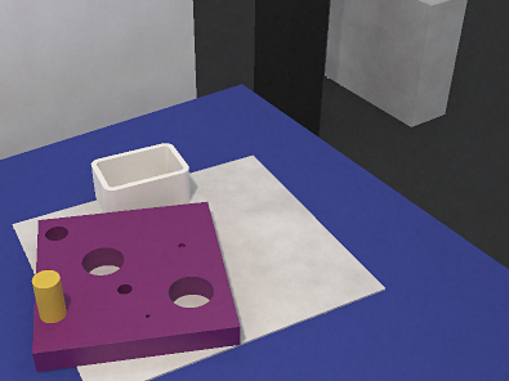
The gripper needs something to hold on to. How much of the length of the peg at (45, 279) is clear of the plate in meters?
0.048 meters
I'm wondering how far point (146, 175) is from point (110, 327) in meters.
0.292 meters
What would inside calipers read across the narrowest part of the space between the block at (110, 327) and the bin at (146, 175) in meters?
0.011 meters
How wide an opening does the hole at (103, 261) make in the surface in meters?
0.047 meters
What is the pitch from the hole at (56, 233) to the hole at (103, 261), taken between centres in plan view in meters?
0.078 meters
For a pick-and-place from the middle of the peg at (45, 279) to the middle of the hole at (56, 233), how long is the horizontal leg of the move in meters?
0.132 meters
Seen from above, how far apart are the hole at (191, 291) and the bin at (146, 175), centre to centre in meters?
0.217 meters
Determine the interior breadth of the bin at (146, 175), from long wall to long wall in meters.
0.062 meters
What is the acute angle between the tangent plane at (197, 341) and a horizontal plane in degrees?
90°
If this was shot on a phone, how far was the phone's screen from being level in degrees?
55°
